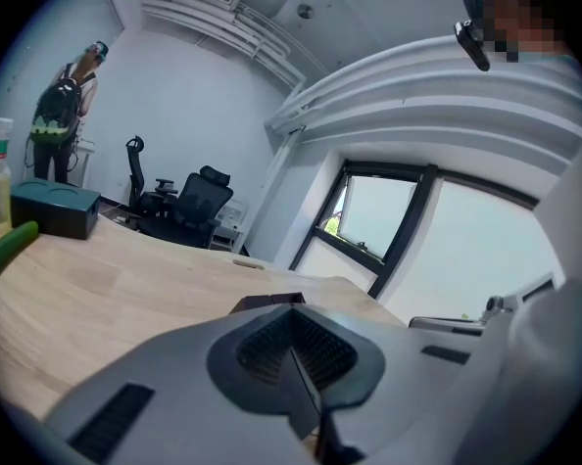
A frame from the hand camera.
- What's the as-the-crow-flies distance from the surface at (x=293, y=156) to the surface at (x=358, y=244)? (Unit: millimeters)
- Around 1496 mm.
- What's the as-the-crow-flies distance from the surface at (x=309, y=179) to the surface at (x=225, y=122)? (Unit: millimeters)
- Around 1427 mm.
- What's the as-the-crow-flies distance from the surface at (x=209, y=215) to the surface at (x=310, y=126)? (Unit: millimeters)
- Around 1589 mm.
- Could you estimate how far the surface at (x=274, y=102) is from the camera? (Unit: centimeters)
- Around 182 cm.
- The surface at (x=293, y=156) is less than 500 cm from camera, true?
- Yes.
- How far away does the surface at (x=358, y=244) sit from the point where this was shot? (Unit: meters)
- Around 1.49 m.
